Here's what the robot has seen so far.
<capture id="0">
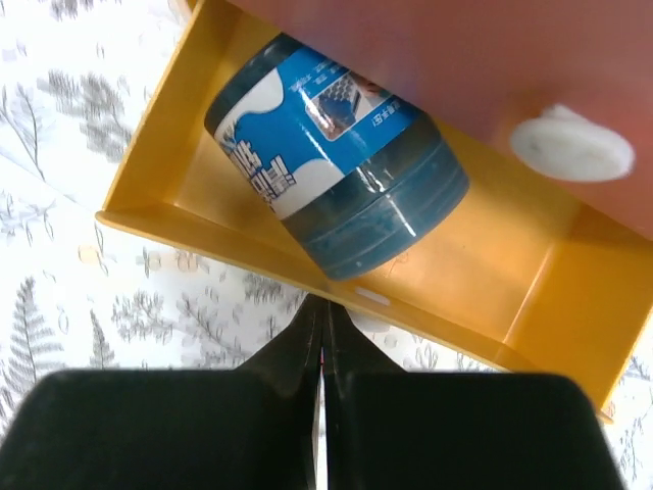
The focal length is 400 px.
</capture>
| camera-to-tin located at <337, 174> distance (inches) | 4 |
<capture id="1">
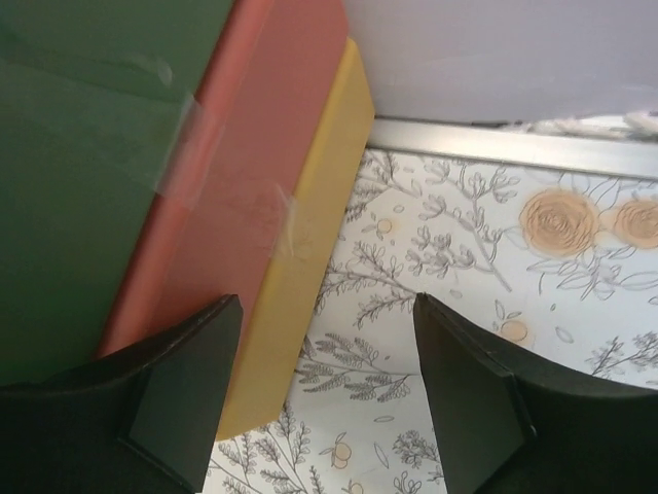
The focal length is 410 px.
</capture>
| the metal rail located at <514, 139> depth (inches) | 10 |
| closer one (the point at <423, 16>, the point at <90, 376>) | point at <90, 376> |
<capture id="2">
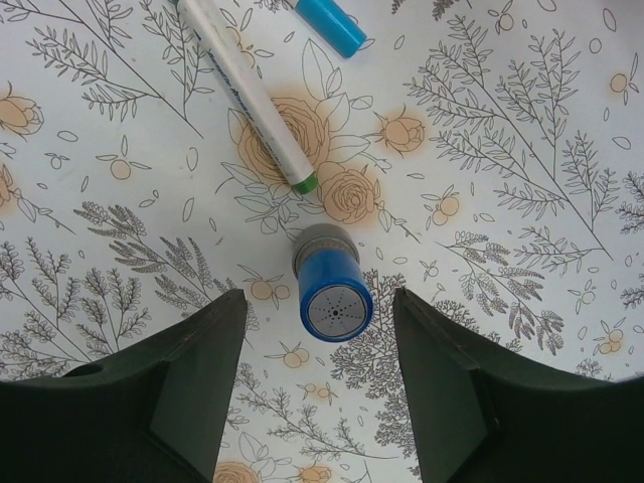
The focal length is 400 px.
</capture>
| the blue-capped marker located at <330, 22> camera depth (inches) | 6 |
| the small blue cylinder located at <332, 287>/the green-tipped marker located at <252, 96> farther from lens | green-tipped marker |
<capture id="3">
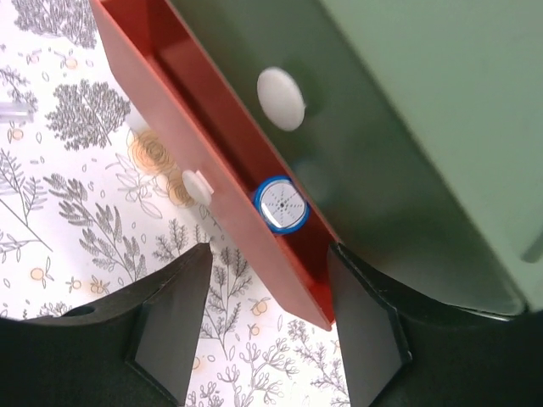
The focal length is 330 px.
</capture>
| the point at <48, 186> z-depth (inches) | 10 |
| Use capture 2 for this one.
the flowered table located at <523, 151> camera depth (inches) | 8 |
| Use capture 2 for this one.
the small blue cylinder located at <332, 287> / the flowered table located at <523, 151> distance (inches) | 5 |
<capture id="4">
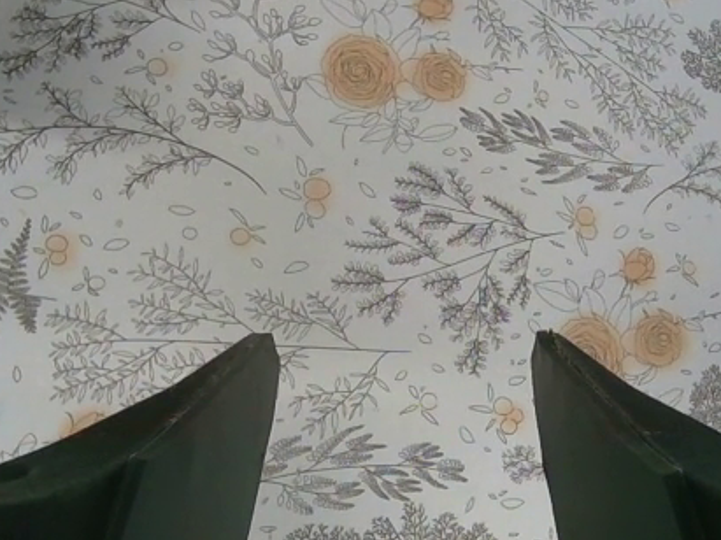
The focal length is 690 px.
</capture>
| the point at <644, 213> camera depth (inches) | 14 |
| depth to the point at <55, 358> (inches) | 12 |
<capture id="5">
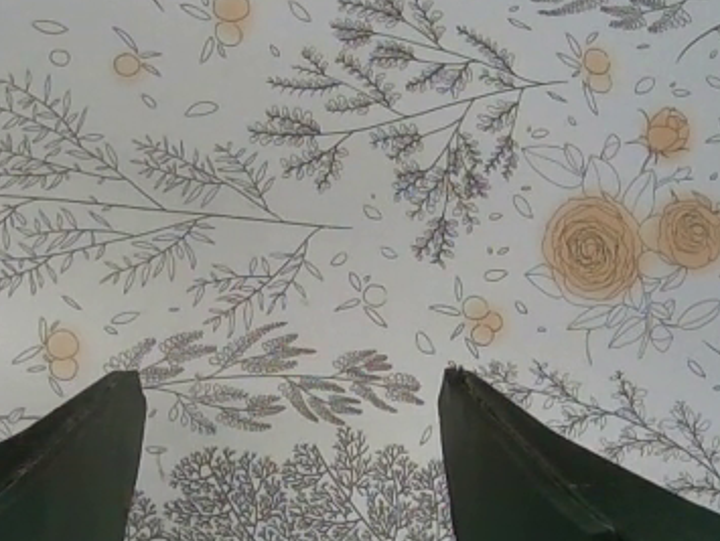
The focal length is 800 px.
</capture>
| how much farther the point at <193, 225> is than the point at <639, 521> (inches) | 7 |
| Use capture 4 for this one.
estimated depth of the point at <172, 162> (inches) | 13 |
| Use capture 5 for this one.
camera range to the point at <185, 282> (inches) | 10 |
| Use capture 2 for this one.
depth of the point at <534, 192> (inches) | 8 |
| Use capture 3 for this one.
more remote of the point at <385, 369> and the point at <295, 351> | point at <295, 351> |
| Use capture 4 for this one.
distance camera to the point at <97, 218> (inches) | 12 |
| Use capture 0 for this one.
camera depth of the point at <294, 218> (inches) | 5 |
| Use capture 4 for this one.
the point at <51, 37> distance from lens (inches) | 13 |
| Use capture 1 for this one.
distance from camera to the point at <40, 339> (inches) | 4 |
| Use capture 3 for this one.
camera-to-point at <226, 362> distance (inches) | 11 |
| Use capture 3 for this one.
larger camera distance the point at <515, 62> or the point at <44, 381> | point at <515, 62> |
